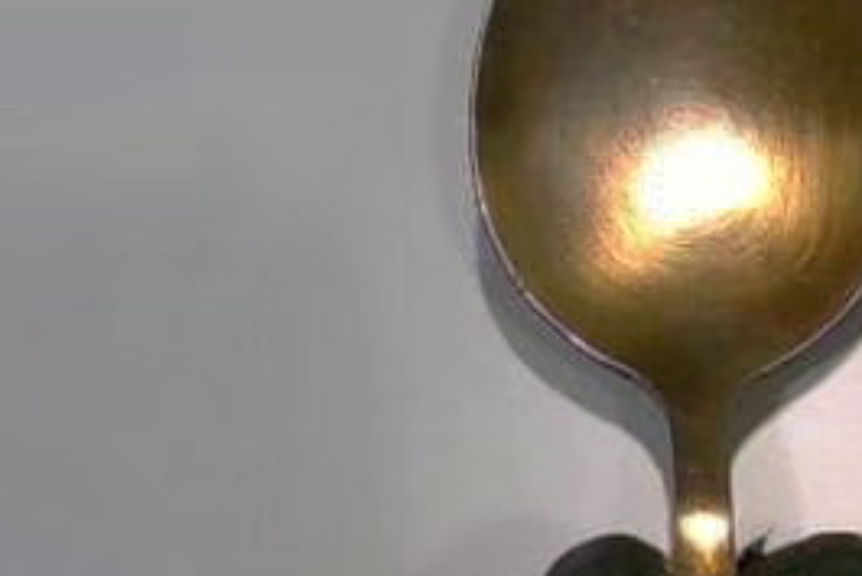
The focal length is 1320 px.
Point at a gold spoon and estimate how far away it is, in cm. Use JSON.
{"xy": [691, 82], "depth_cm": 11.6}
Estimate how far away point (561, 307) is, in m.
0.11
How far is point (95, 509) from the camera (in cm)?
12.9
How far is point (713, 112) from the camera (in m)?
0.12
